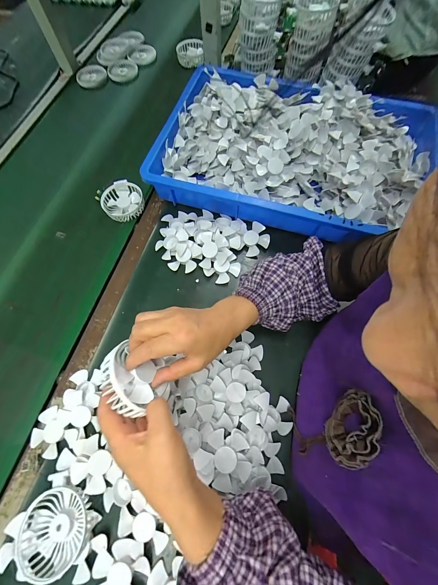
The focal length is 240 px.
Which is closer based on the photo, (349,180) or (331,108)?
(349,180)

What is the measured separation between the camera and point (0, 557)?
32.7 centimetres

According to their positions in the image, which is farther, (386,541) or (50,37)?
(50,37)

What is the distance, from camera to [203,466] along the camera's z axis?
34.4 cm

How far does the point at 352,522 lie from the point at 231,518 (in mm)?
110

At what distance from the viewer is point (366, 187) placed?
0.46m

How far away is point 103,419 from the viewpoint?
0.825ft

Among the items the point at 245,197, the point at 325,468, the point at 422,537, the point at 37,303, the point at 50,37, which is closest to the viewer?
the point at 422,537

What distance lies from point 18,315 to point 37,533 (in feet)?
1.19

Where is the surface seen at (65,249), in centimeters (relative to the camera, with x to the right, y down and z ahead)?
(-34.6, -9.7, 53.3)

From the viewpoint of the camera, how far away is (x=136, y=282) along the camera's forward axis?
48.1 centimetres

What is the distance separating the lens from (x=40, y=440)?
0.38 meters

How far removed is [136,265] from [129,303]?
0.266 feet

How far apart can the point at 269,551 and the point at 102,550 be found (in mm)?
267

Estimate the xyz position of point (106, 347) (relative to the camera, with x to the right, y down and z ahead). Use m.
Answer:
(-0.202, 0.099, 0.425)

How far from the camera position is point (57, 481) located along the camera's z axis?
1.124ft

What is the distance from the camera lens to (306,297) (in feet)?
1.27

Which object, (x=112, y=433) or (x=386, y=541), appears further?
(x=112, y=433)

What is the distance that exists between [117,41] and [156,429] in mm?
1169

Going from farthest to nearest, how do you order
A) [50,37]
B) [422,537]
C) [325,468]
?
[50,37], [325,468], [422,537]

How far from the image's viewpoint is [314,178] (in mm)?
547

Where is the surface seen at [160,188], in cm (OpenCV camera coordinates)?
(-12.3, -21.7, 49.4)

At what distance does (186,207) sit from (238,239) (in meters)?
0.15
